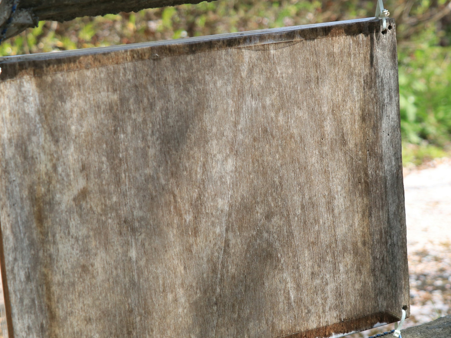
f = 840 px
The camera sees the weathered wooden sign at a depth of 1147 millimetres.
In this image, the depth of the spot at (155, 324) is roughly 1147 millimetres.
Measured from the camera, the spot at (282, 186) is 1201 millimetres away.
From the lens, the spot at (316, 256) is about 1244 millimetres away.
